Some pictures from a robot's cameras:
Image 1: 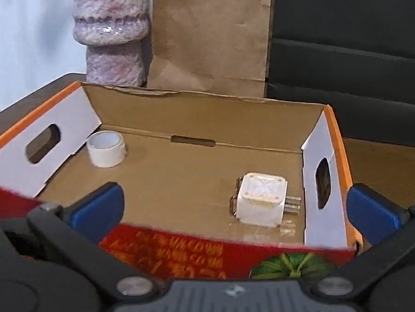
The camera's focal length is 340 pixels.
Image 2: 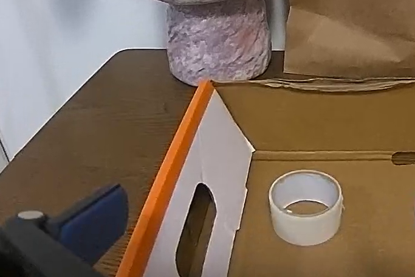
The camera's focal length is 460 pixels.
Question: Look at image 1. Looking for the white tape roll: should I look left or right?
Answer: left

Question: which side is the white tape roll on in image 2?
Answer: right

